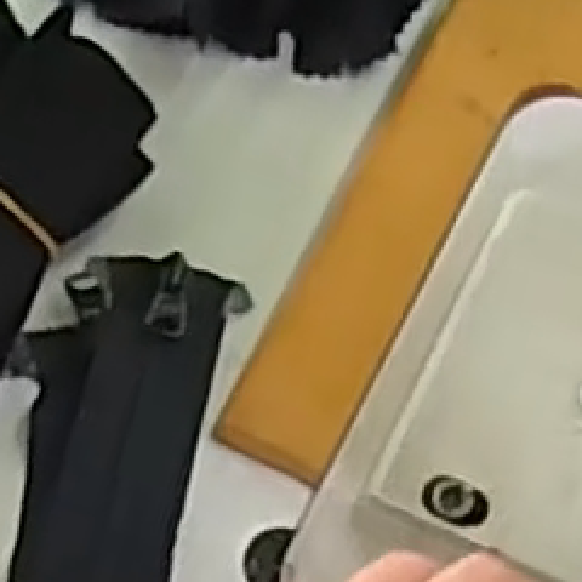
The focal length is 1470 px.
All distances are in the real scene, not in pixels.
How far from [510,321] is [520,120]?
71mm

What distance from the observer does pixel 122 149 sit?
45.1 centimetres

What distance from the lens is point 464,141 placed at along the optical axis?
442 mm

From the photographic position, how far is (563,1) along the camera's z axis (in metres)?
0.46

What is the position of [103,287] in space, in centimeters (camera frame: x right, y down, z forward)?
(-5.5, -0.1, 43.5)

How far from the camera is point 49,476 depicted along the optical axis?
0.41 metres

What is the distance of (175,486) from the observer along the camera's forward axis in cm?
40.8

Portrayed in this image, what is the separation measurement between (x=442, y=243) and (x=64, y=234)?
11.2cm

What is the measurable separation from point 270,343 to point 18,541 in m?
0.09

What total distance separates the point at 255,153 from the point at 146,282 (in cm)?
6.2

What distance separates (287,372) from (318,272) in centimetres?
3.3

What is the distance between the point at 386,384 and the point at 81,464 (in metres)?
0.09

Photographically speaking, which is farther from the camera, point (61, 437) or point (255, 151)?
point (255, 151)

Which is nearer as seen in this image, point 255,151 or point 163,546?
point 163,546

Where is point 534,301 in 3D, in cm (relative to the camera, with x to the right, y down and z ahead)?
(6.8, 0.3, 40.7)

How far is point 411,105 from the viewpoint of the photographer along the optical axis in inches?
17.81

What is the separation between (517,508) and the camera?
38.2 centimetres

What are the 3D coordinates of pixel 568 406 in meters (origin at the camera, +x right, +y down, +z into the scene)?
(0.074, 0.031, 0.392)

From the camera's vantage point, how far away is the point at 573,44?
1.495 feet

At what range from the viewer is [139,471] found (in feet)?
1.34
